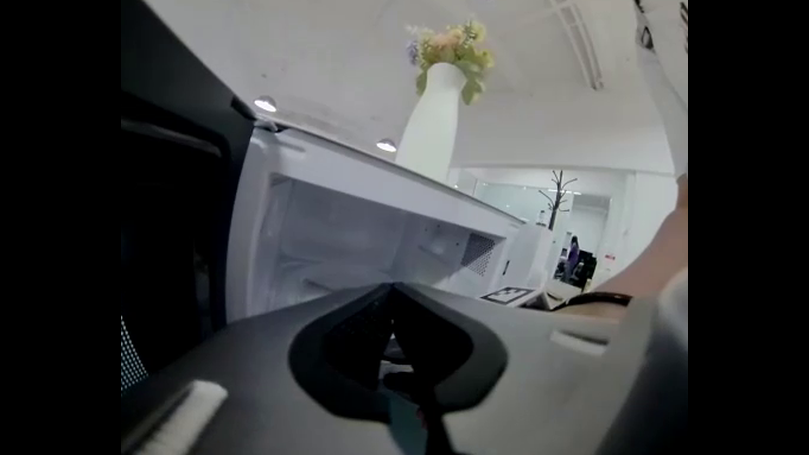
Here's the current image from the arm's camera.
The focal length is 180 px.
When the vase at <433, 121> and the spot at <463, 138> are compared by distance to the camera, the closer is the vase at <433, 121>.
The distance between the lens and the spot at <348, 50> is 7 ft.
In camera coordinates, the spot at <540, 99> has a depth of 7 ft.
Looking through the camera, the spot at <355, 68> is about 8 ft away.
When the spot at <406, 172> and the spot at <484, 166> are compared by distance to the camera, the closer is the spot at <406, 172>.
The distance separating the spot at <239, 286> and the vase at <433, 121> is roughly 1 ft.
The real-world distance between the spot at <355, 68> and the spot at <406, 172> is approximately 13 ft.
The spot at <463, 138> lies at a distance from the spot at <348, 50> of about 9 ft.
